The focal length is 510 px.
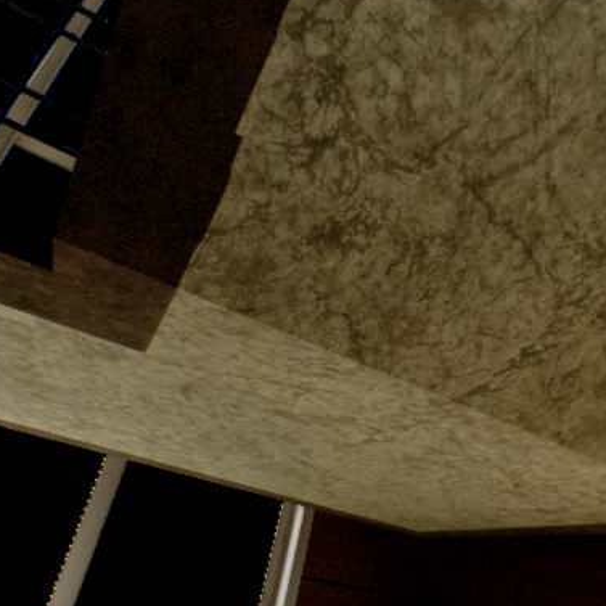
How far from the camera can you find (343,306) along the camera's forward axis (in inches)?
48.5

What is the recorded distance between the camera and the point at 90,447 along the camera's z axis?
10.1 ft

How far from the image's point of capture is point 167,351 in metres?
1.53

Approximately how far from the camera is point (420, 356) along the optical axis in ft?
4.30

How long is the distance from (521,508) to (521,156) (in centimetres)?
191

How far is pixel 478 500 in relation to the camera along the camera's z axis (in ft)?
7.71

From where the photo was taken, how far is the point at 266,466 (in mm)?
2615

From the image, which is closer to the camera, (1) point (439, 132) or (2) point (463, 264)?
(1) point (439, 132)

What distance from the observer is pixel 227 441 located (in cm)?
231

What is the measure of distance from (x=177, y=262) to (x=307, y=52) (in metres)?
0.49

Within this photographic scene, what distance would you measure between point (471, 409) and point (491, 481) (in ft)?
2.65

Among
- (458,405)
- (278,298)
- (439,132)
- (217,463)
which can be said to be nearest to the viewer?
(439,132)

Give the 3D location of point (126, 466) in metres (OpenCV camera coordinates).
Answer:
(-1.11, 1.06, 3.34)

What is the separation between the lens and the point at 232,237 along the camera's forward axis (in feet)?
3.75

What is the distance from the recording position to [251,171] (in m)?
1.08

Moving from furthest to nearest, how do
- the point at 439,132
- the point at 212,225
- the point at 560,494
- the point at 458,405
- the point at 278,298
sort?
the point at 560,494
the point at 458,405
the point at 278,298
the point at 212,225
the point at 439,132

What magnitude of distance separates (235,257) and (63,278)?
1.39 feet

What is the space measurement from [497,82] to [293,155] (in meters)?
0.42

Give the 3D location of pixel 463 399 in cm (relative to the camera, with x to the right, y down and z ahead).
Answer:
(46, 28, 139)

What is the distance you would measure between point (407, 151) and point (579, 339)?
0.71 metres

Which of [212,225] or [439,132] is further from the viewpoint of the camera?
[212,225]

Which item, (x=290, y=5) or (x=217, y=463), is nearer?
(x=290, y=5)

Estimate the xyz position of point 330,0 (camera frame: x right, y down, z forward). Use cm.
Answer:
(5, -51, 94)
